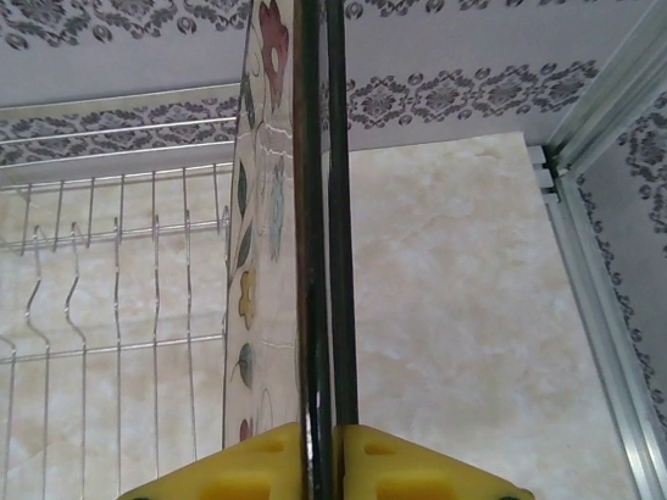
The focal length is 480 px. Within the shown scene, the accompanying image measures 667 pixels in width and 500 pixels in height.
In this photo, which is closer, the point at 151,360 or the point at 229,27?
the point at 229,27

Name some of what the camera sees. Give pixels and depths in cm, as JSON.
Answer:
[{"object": "rack", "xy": [76, 321], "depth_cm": 43.4}]

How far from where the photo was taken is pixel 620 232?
1.582ft

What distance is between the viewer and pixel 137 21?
0.33 meters

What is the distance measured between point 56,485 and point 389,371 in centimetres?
29.7

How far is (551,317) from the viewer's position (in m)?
0.45

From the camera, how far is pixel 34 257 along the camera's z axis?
0.45 meters

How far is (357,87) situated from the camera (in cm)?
42.4

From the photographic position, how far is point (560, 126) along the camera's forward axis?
515 millimetres

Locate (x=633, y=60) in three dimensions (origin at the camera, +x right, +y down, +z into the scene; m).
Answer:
(0.255, -0.161, 0.418)

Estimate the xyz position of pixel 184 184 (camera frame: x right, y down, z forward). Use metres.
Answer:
(-0.150, -0.066, 0.482)

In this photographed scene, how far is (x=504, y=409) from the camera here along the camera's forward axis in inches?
16.47

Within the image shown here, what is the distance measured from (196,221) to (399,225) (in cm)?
20.1

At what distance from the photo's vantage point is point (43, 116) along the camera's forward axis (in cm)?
39.8

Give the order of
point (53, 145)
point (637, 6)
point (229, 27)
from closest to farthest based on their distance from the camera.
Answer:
point (229, 27) → point (637, 6) → point (53, 145)

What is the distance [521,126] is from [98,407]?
495 mm

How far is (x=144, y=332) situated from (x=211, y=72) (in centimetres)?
23.5

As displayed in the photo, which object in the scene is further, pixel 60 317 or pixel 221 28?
pixel 60 317
